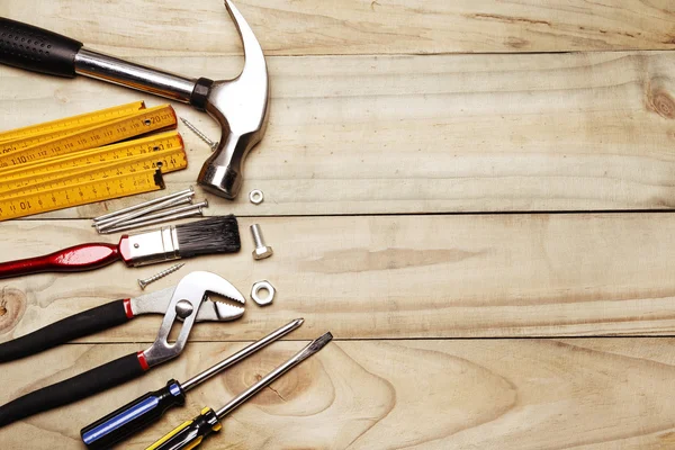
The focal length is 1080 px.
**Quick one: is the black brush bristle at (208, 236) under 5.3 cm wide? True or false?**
true

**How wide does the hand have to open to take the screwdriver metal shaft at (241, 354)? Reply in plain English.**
The real width of the screwdriver metal shaft at (241, 354) is roughly 0.6 cm.

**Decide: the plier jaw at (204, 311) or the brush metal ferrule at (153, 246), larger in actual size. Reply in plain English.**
Between the plier jaw at (204, 311) and the brush metal ferrule at (153, 246), the one that would be longer end to end is the plier jaw.

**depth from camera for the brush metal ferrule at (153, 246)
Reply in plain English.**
The brush metal ferrule at (153, 246) has a depth from the camera of 77.8 cm.

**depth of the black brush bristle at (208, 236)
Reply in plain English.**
The black brush bristle at (208, 236) sits 78.7 cm from the camera.

